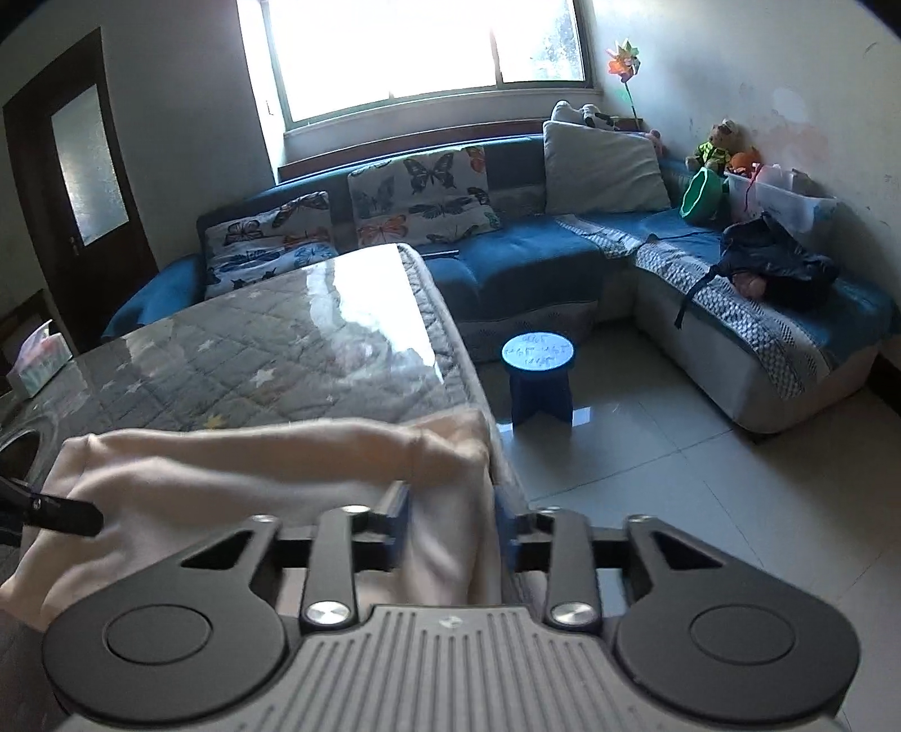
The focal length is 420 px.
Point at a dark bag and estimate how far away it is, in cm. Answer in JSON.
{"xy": [777, 264], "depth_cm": 84.0}
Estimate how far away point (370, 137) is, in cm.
213.8
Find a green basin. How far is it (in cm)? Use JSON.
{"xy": [700, 194], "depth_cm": 127.7}
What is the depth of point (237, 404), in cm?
29.2
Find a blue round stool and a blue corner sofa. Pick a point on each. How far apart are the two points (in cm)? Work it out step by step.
Blue round stool: at (538, 376), depth ~ 106.4 cm
Blue corner sofa: at (529, 253), depth ~ 135.0 cm
Difference in the image plane ~ 43.0 cm
Depth difference = 135.0 - 106.4 = 28.6 cm
Distance = sqrt(difference in the image plane**2 + depth difference**2) = sqrt(43.0**2 + 28.6**2) = 51.6 cm
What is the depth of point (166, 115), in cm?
133.1
